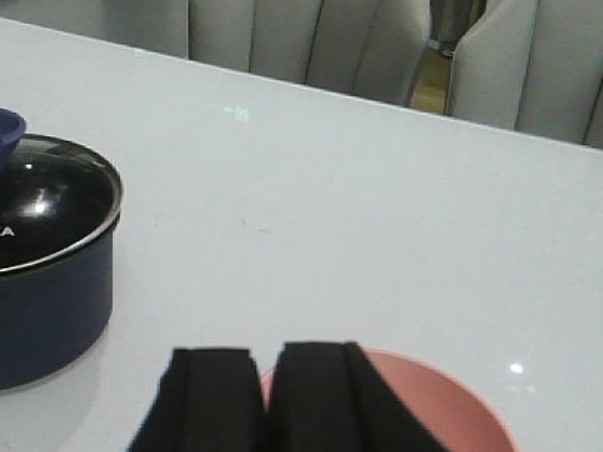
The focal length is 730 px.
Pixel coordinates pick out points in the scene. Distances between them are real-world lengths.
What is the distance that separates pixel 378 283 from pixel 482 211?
0.600ft

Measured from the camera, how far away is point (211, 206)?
0.665 meters

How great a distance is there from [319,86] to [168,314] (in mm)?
1033

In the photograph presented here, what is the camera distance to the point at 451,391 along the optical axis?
1.318 ft

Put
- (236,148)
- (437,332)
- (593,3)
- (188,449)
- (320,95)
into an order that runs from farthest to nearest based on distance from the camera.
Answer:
(593,3) → (320,95) → (236,148) → (437,332) → (188,449)

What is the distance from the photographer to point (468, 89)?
1.264m

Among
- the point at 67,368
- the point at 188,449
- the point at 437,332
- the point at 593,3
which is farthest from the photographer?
the point at 593,3

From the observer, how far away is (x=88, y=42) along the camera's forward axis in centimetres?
106.4

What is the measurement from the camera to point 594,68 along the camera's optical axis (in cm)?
128.7

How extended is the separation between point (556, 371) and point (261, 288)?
21.4 cm

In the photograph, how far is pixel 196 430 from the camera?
3.51 inches

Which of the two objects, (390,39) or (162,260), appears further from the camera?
(390,39)

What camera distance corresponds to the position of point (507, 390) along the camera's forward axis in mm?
493

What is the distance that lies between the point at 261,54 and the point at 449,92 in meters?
0.416

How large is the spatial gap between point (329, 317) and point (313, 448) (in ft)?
1.475

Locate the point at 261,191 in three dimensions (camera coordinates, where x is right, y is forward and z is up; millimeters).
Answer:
(-39, 703, 33)

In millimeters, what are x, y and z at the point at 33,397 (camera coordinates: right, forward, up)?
(-160, 431, -103)

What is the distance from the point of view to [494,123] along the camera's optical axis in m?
1.305

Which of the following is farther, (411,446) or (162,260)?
(162,260)

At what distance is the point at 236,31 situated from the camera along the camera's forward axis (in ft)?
4.770

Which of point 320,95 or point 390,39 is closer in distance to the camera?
point 320,95

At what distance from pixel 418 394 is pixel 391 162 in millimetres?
420

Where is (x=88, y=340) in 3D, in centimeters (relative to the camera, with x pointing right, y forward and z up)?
(-13.7, 46.3, -7.3)
